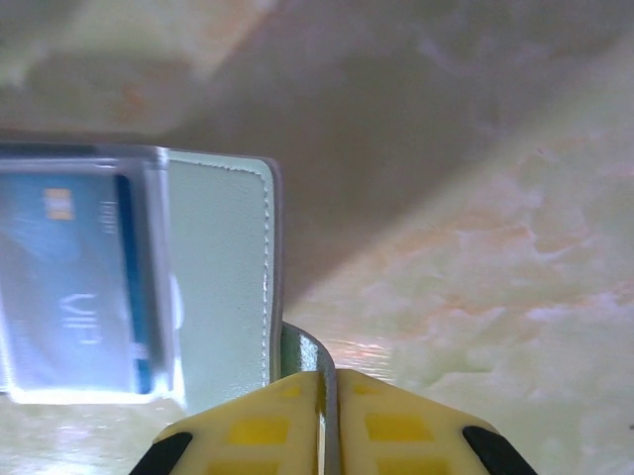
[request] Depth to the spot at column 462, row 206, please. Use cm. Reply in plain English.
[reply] It's about 14.3 centimetres away.
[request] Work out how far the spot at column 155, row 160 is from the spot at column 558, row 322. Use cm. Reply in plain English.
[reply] Somewhere around 16.5 centimetres.
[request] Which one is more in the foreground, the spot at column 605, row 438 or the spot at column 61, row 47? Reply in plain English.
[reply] The spot at column 61, row 47 is in front.
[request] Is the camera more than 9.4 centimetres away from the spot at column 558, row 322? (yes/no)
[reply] Yes.
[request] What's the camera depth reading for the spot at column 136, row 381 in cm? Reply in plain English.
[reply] Roughly 14.8 centimetres.
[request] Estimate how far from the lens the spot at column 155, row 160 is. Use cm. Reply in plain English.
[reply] It's 13.3 centimetres away.
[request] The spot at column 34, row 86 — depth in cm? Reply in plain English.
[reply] It's 13.8 centimetres away.
